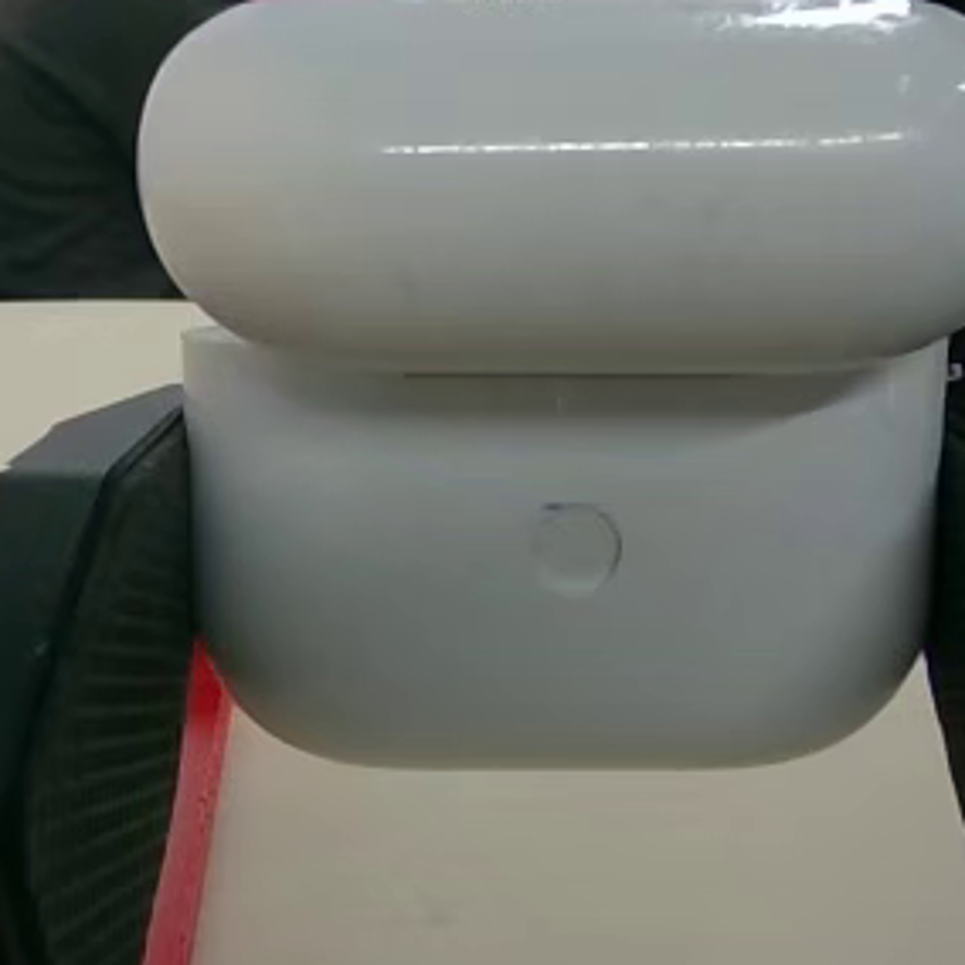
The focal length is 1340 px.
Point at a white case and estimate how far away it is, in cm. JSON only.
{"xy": [572, 545], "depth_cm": 8.4}
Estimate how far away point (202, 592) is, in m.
0.091
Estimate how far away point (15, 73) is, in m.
1.026
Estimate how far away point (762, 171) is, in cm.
7.4
